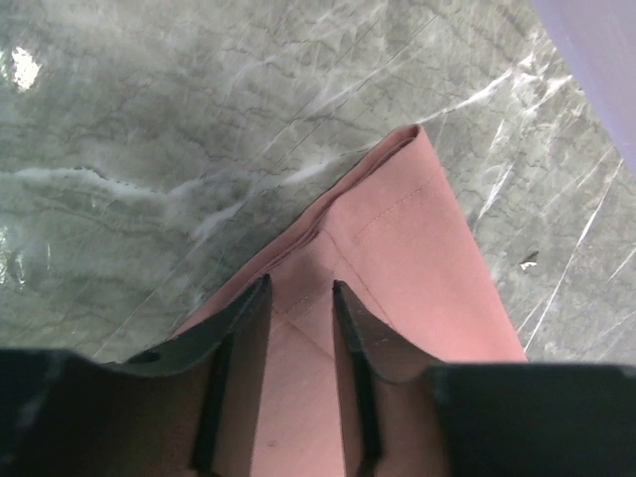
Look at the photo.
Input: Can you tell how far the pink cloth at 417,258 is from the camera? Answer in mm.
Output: Roughly 187 mm.
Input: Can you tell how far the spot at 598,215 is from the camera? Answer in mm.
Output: Roughly 254 mm.
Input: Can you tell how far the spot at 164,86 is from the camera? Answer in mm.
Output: Roughly 119 mm.
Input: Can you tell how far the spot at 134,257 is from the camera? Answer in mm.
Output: Roughly 131 mm.
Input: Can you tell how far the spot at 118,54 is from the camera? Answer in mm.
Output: Roughly 112 mm.
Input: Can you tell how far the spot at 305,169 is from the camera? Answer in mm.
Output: Roughly 149 mm.
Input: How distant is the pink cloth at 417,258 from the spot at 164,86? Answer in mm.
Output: I get 130 mm.
